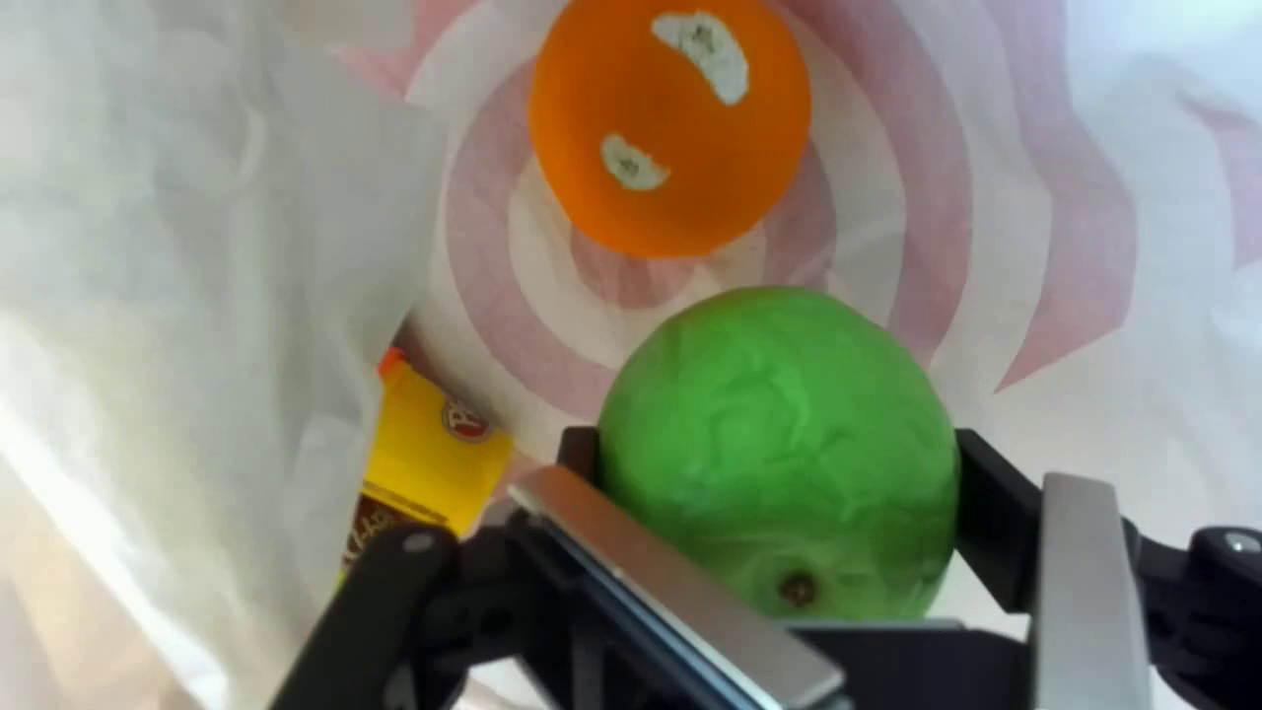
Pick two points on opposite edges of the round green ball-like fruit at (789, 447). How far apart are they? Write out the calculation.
True size: about 7.3 cm
Endpoints: (647, 337), (947, 569)
Size in pixels = sqrt((947 - 647)^2 + (569 - 337)^2) = 379 px
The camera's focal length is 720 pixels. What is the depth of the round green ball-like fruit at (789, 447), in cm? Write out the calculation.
Depth = focal length * true size / size in pixels = 720 * 7.3 / 379 = 13.9 cm
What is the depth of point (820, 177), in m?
0.221
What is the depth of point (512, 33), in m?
0.223
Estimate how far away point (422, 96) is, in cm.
23.4
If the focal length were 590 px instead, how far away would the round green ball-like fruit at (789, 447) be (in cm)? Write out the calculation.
Depth = focal length * true size / size in pixels = 590 * 7.3 / 379 = 11.4 cm
